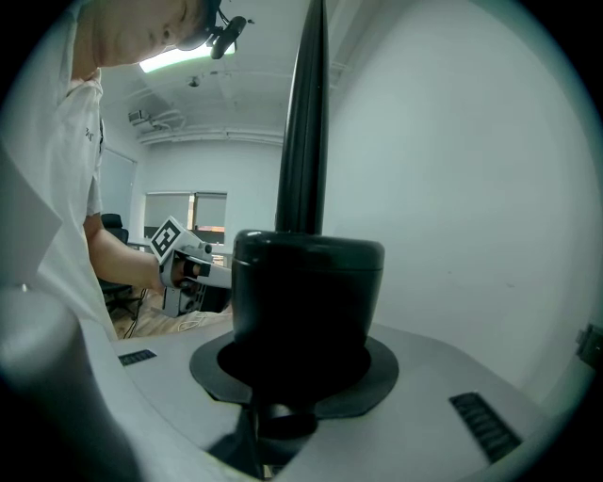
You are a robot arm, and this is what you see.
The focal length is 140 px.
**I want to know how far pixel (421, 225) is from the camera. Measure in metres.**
0.509 metres

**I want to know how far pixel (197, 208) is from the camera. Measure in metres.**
2.434 metres

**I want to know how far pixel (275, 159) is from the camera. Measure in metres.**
2.613 metres

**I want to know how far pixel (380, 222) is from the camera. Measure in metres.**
0.778 metres

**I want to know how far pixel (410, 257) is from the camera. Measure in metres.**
0.563 metres

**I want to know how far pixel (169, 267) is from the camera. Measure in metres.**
0.164 metres

